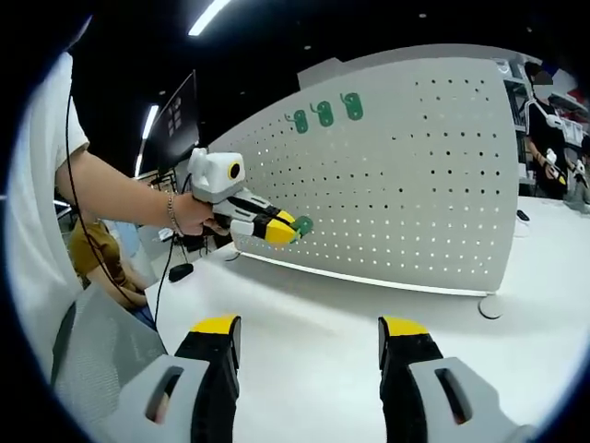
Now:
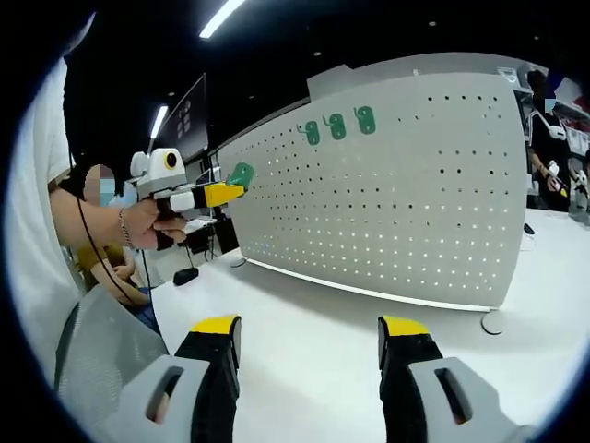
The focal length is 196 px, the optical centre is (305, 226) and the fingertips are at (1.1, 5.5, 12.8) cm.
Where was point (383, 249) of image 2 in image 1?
[375, 234]
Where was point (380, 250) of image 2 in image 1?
[372, 235]
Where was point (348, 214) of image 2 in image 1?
[339, 200]
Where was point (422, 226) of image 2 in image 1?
[413, 210]
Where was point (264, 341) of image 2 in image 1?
[261, 333]
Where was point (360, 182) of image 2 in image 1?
[350, 167]
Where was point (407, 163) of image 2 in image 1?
[395, 147]
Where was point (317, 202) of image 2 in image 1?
[308, 190]
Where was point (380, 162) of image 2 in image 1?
[368, 147]
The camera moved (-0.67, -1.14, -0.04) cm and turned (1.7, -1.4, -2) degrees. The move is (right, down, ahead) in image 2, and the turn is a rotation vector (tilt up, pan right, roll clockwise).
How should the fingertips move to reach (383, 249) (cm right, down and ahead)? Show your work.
In image 1: (375, 234)
Lens distortion: small
Without the rotation = (375, 234) rotated by (-1.7, 1.4, 2) degrees = (380, 242)
Parallax in y = 242 - 249 = -7 px, too small to triangulate
Depth by eye ~ 31.2 cm
Right of the camera ~ 13.1 cm
Down from the camera ~ 3.9 cm
From the fingertips = (right, down, depth) - fingertips = (13.1, 3.9, 31.2) - (1.1, 5.5, 12.8) = (12.0, -1.6, 18.4) cm
Would the fingertips close on that exact spot? no
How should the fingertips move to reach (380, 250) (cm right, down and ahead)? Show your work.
In image 1: (372, 235)
Lens distortion: small
Without the rotation = (372, 235) rotated by (-1.7, 1.4, 2) degrees = (377, 243)
Parallax in y = 243 - 250 = -7 px, too small to triangulate
Depth by eye ~ 31.6 cm
Right of the camera ~ 12.8 cm
Down from the camera ~ 4.1 cm
From the fingertips = (right, down, depth) - fingertips = (12.8, 4.1, 31.6) - (1.1, 5.5, 12.8) = (11.7, -1.4, 18.8) cm
Would the fingertips close on that exact spot? no
